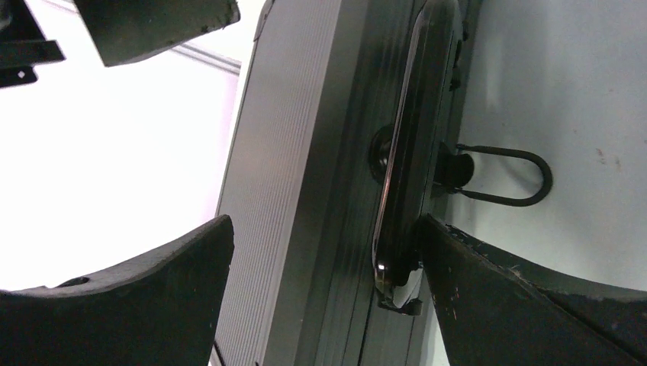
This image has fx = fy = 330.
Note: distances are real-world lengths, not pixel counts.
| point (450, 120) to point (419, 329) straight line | 126 millimetres |
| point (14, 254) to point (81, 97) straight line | 344 millimetres |
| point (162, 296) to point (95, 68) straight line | 872 millimetres |
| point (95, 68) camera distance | 745 millimetres |
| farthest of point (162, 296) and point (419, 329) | point (419, 329) |
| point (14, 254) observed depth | 617 millimetres |
